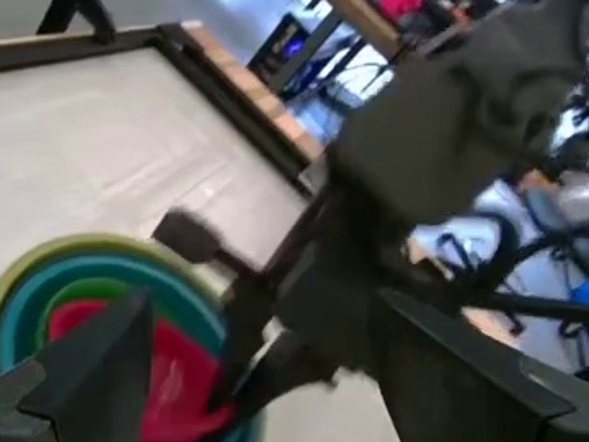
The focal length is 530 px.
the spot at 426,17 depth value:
81.0in
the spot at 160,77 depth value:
28.0in
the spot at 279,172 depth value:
29.9in
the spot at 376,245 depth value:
10.0in
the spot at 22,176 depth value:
17.3in
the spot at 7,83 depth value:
19.6in
